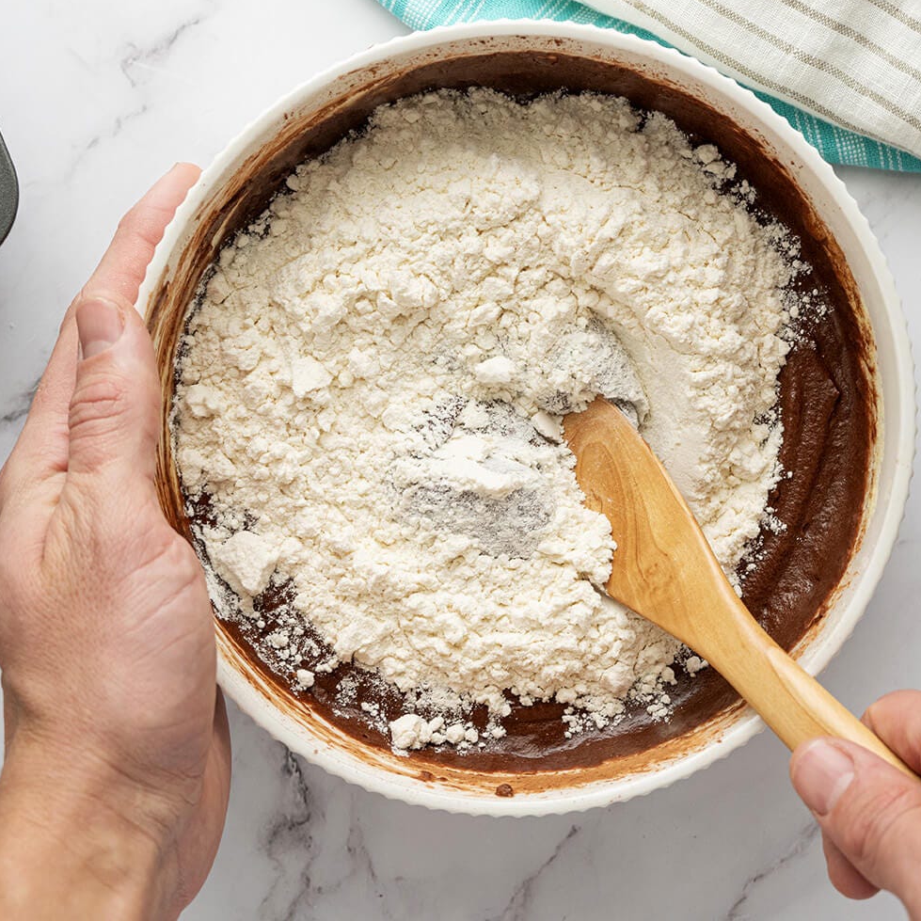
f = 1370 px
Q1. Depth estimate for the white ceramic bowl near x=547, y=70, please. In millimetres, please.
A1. 432 millimetres.

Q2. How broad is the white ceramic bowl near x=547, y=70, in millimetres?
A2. Looks like 238 millimetres.

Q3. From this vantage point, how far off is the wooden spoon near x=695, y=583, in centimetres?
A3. About 42 centimetres from the camera.

